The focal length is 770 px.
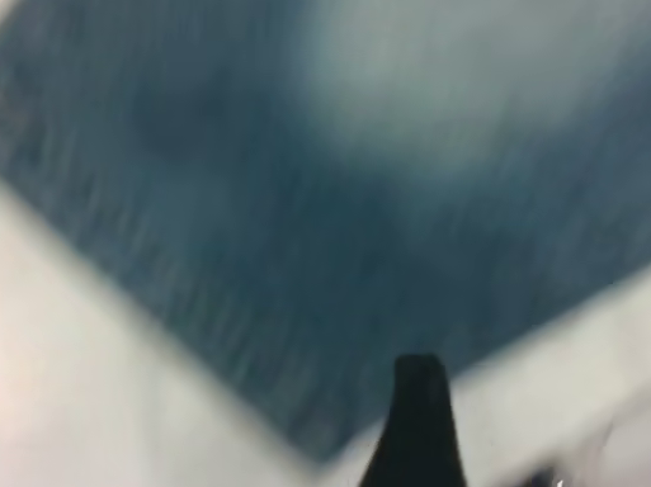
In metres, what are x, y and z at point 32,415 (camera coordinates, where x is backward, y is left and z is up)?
(-0.215, 0.080, -0.047)

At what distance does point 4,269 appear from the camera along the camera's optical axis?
21.0 centimetres

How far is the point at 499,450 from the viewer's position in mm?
236

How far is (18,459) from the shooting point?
21.6 cm

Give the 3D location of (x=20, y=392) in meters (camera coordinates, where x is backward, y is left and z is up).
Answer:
(-0.213, 0.082, -0.040)

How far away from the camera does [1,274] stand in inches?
8.27

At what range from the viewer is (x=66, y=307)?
21.4 centimetres

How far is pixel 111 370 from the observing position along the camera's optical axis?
0.218m

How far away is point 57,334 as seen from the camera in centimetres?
21.4

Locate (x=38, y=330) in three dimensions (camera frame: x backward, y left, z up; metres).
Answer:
(-0.213, 0.077, -0.023)

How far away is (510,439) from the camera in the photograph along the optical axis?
0.236 meters

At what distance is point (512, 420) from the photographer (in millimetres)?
235
